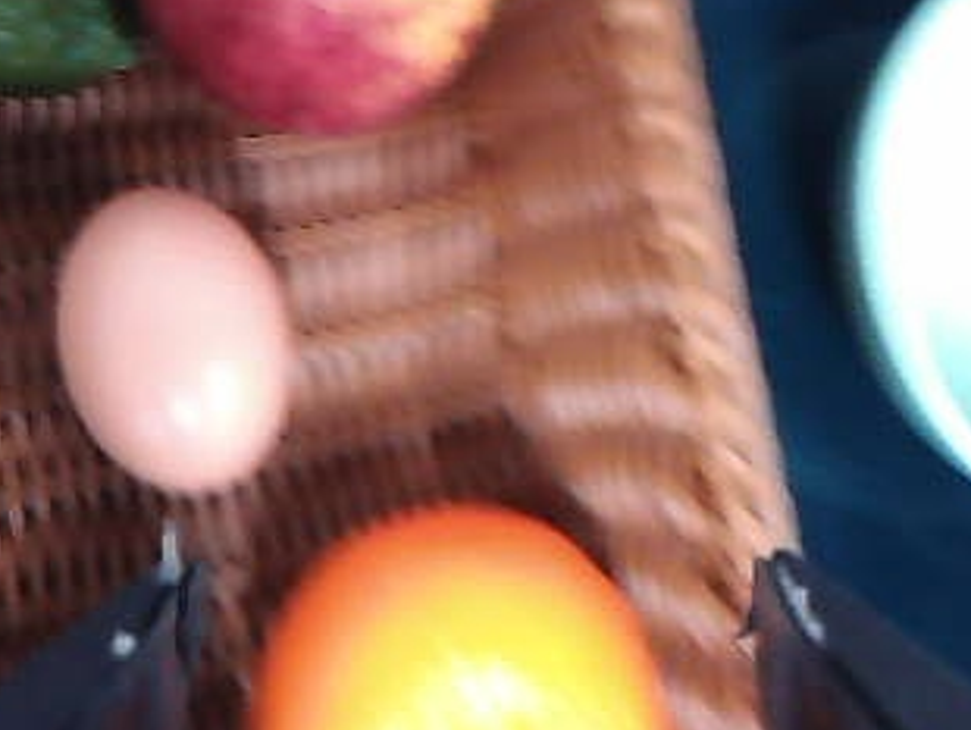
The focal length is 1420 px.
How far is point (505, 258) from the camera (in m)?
0.316
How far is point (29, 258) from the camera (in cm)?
30.3
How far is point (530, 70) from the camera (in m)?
0.302
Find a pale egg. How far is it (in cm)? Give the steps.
Location: (170, 321)
Opposite edges: (175, 192), (175, 490)
Size in pixels = 490 − 192 = 298 px
Actual size ≈ 5.8 cm
Distance from the camera = focal length × actual size / size in pixels = 1420 × 5.8 / 298 = 27.6 cm
